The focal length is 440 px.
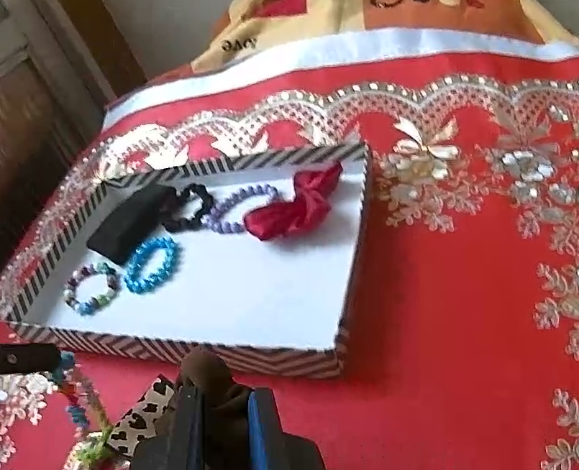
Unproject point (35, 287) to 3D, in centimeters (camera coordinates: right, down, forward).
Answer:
(-26.3, 5.1, 40.7)

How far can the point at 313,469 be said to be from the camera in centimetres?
8.6

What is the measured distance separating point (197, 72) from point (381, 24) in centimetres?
27.0

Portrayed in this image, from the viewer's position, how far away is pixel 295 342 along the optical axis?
30.7cm

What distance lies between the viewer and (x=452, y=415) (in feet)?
0.78

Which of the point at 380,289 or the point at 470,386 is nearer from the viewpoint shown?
the point at 470,386

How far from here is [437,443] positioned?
0.745 ft

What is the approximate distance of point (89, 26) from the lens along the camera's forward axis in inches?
32.11

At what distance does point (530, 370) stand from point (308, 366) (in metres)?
0.14

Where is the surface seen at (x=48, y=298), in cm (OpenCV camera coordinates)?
(-25.2, 6.3, 41.5)

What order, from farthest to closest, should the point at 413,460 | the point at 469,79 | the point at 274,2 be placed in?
the point at 274,2, the point at 469,79, the point at 413,460

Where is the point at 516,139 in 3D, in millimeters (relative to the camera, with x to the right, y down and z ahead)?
(235, -102, 406)

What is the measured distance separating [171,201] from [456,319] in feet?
1.04

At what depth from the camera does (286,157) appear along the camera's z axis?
17.21 inches

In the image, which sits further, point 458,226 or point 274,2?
point 274,2

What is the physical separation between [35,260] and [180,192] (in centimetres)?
22.1

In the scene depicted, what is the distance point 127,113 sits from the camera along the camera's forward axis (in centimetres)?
63.6

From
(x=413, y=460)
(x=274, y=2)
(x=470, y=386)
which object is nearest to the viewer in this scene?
(x=413, y=460)

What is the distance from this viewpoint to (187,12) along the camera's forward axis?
84.3 centimetres

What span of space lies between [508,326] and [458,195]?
141 millimetres

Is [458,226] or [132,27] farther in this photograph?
[132,27]

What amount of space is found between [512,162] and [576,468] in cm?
28.1

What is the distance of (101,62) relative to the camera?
857 mm
